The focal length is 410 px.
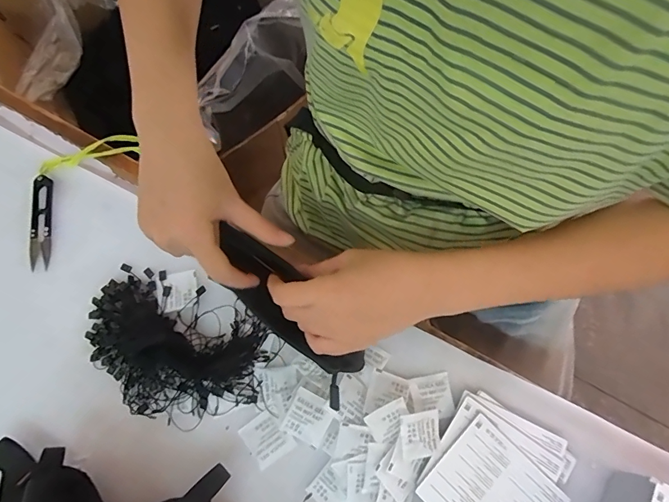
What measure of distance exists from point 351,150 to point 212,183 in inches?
4.57

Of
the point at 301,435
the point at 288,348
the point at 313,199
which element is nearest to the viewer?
the point at 301,435

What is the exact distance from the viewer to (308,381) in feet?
1.273

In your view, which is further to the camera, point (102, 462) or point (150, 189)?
point (102, 462)

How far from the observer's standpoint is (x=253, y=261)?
0.360 m

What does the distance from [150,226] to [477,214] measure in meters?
0.270

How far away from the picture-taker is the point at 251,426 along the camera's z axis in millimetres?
383

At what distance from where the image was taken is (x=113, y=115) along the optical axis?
3.120ft

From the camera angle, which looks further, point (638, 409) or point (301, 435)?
point (638, 409)

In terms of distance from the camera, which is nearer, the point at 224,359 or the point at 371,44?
the point at 371,44

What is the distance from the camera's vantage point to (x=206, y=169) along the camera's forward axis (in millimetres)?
312

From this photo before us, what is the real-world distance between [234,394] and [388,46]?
1.052 feet

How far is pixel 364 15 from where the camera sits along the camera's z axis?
0.756 ft

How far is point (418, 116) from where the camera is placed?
0.892ft

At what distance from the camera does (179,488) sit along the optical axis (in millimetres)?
373

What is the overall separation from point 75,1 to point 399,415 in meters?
1.090

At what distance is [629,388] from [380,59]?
55.04 inches

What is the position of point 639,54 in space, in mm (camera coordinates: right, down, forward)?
(137, -88, 185)

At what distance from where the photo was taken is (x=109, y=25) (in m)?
0.974

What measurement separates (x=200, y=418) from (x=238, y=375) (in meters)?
0.052

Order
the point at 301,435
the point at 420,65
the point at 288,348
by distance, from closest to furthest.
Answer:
1. the point at 420,65
2. the point at 301,435
3. the point at 288,348

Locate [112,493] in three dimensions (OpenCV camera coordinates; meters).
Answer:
(-0.198, 0.216, 0.365)

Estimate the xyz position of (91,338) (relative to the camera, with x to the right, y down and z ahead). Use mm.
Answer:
(-240, 86, 406)
